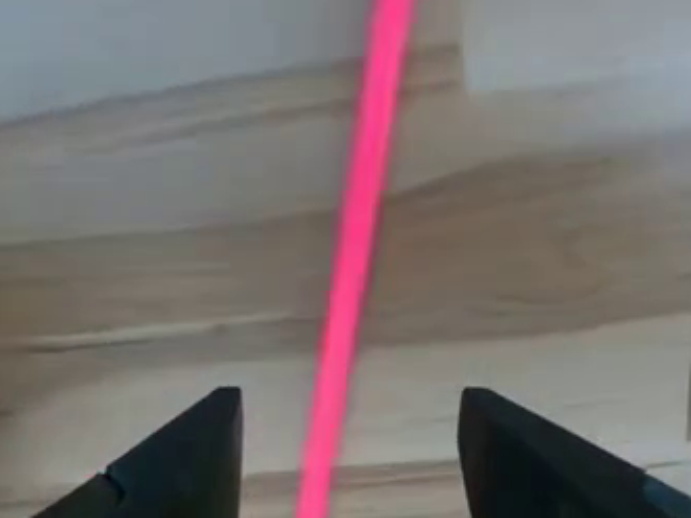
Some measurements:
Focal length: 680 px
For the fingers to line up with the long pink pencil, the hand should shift 0.008 meters to the right.
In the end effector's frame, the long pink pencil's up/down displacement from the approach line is 0.062 meters up.
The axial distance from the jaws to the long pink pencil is 0.057 meters.
